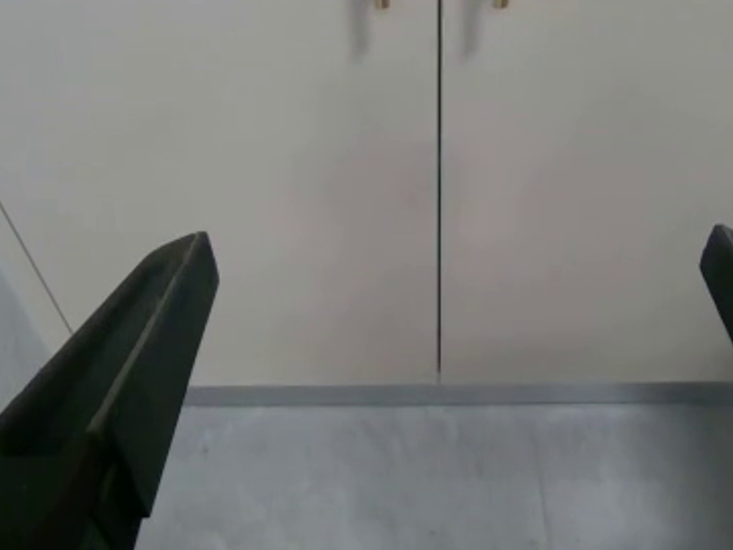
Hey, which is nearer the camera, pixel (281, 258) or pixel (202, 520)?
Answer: Pixel (281, 258) is the nearer one.
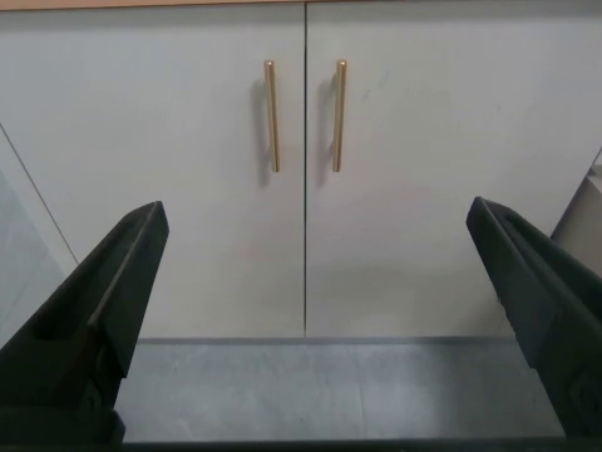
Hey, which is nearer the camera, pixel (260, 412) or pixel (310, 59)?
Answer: Pixel (310, 59) is the nearer one.
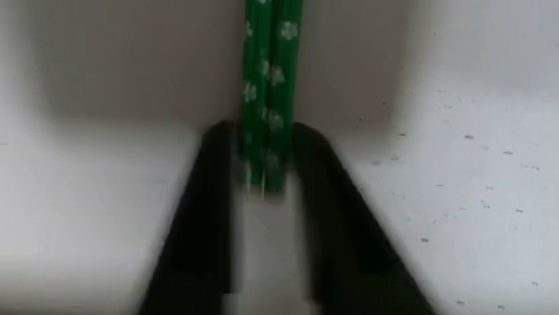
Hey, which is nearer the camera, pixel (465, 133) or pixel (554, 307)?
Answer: Pixel (465, 133) is the nearer one.
